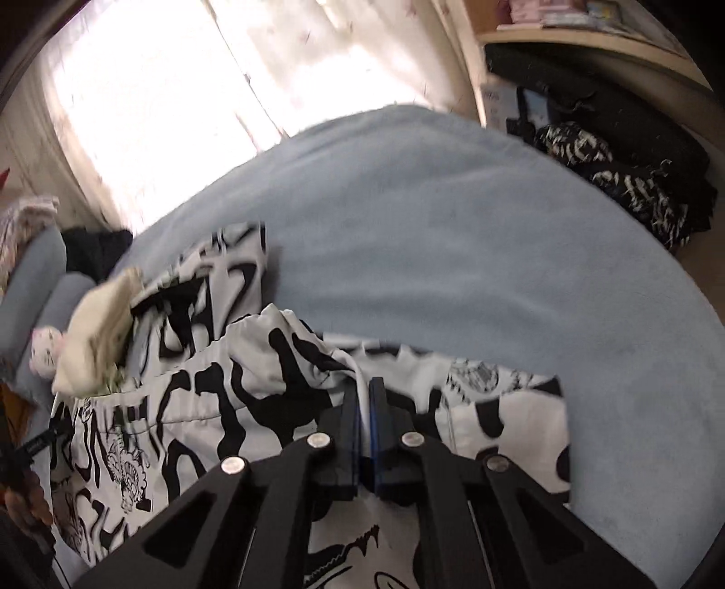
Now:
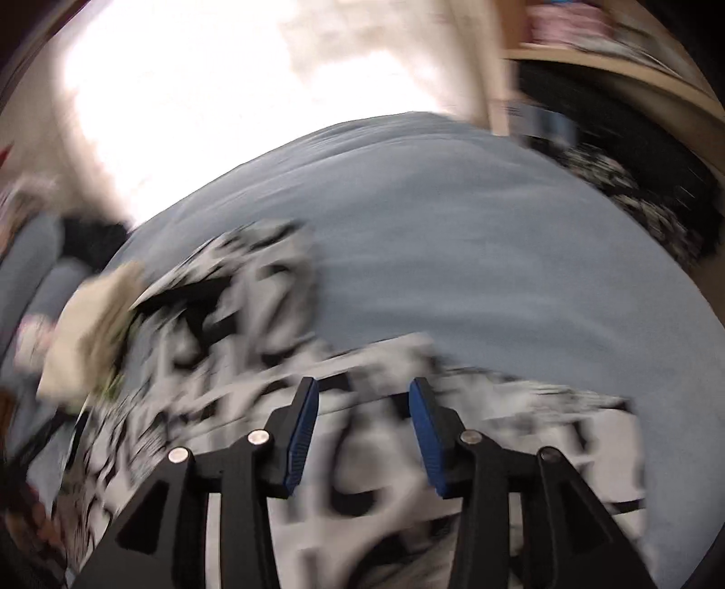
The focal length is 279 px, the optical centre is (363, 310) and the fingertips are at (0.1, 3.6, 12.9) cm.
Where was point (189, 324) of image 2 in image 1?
[170, 320]
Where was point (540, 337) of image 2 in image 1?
[469, 314]
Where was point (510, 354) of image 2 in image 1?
[434, 331]
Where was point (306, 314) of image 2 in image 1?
[256, 305]
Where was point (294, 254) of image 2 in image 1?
[254, 252]
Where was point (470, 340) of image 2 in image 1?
[396, 319]
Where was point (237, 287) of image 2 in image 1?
[210, 285]
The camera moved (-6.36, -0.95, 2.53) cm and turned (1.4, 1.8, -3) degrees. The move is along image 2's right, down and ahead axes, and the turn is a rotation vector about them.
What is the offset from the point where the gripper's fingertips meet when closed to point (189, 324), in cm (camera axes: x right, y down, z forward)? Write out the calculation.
In image 1: (170, 320)
Lens distortion: too large to triangulate
Depth ≈ 28.7 cm
Right of the camera ≈ -21.0 cm
Down from the camera ≈ 1.6 cm
Offset = (right, down, depth) - fingertips = (-21.0, 1.6, 28.7) - (0.1, 3.6, 12.9) = (-21.1, -2.0, 15.8) cm
Between the fingers? no
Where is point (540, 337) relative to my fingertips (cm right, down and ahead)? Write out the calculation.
In image 1: (469, 314)
Lens distortion: too large to triangulate
Depth ≈ 19.2 cm
Right of the camera ≈ 14.2 cm
Down from the camera ≈ 2.2 cm
Offset = (right, down, depth) - fingertips = (14.2, 2.2, 19.2) - (0.1, 3.6, 12.9) = (14.1, -1.4, 6.3) cm
Between the fingers? no
